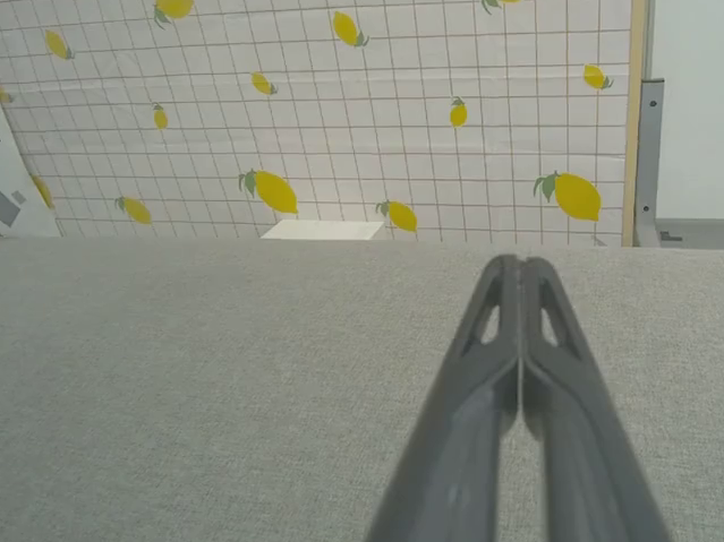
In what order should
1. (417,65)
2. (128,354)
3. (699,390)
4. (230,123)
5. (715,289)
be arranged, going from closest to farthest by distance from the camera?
1. (699,390)
2. (715,289)
3. (128,354)
4. (417,65)
5. (230,123)

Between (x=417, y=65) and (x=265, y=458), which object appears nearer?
(x=265, y=458)

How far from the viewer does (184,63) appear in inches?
43.27

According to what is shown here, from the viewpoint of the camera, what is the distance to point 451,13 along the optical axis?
2.823ft

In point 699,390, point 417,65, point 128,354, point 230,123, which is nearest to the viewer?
point 699,390

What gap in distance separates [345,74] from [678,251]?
70.7 cm

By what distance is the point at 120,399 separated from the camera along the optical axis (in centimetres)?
39.2

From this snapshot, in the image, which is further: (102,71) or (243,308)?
(102,71)

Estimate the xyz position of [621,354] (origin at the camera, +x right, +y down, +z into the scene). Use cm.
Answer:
(15.9, 5.3, 32.6)

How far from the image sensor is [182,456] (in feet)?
1.104

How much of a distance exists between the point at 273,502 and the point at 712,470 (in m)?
0.211

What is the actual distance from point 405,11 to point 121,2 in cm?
52.9

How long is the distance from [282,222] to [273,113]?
224 millimetres

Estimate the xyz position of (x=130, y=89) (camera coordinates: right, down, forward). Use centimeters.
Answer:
(-43.4, -35.2, 117.6)

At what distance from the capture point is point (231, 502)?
301mm

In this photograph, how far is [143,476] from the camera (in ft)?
1.088

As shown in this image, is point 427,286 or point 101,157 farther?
point 101,157

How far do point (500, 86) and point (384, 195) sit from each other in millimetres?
310

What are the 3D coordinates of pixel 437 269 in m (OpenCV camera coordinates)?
(0.064, -0.001, 0.468)

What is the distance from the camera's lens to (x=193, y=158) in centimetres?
120.7

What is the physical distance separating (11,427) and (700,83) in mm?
1060

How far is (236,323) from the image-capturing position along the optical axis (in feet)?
1.455

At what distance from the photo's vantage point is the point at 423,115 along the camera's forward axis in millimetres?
969
